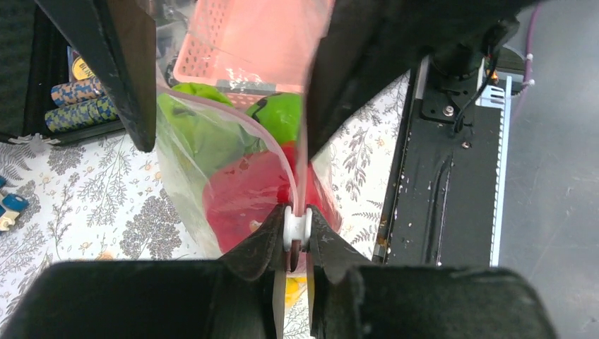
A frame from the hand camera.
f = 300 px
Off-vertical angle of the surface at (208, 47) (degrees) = 1°
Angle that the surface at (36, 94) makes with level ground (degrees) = 16°
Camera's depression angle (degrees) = 70°
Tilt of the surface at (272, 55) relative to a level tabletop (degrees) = 0°
